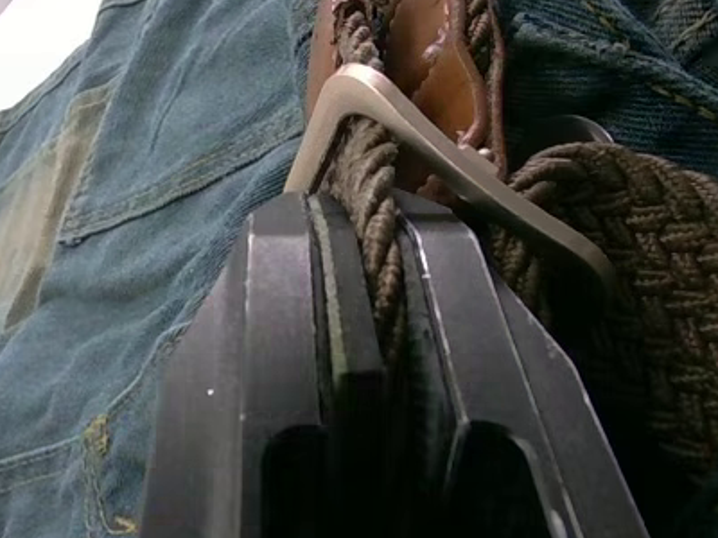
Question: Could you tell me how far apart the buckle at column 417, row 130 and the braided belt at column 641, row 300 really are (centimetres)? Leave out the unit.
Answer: 3.2

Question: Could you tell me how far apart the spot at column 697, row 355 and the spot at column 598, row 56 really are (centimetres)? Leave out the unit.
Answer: 5.6

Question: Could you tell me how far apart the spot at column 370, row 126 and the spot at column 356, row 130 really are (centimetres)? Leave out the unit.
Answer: 0.3

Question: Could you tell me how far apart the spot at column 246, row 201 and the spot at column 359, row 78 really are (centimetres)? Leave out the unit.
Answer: 10.7

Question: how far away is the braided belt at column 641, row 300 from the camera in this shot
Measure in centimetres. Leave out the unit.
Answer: 8.2

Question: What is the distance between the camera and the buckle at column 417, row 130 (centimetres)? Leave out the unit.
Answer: 8.7

